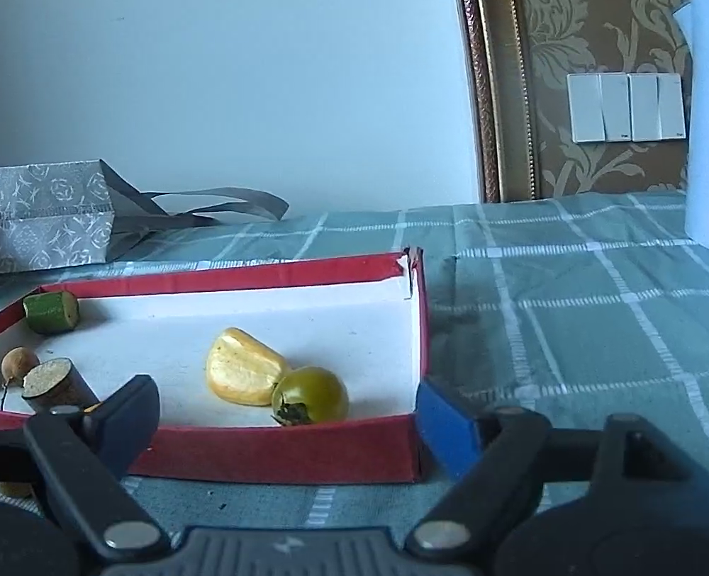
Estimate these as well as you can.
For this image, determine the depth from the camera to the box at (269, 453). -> ~20.3 cm
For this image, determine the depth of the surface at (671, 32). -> ~56.3 cm
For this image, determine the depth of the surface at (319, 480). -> ~21.0 cm
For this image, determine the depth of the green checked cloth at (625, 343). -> ~28.5 cm
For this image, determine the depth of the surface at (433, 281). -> ~41.1 cm
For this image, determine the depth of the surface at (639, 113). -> ~60.3 cm
